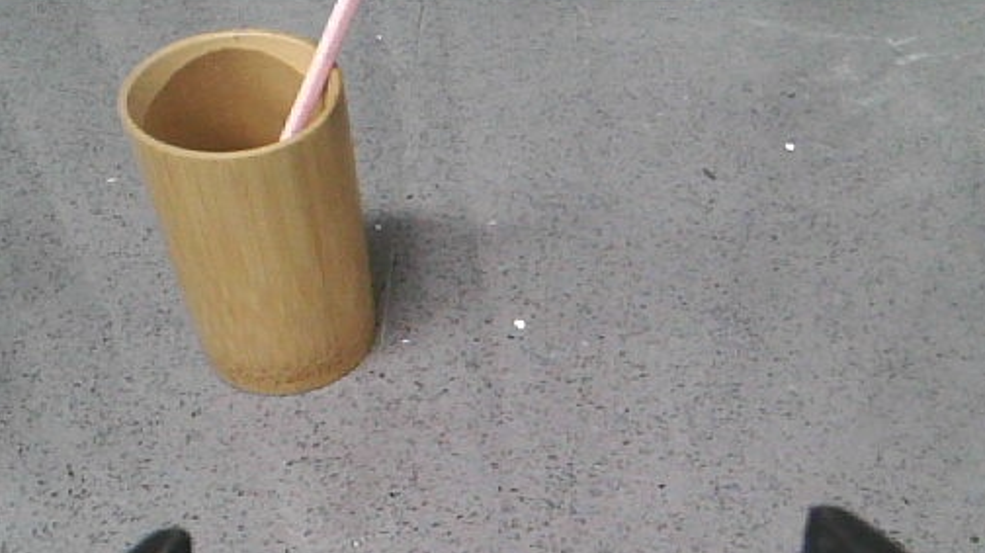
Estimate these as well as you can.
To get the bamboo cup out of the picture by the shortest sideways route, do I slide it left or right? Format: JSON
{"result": "left"}
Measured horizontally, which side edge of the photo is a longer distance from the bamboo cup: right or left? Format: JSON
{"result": "right"}
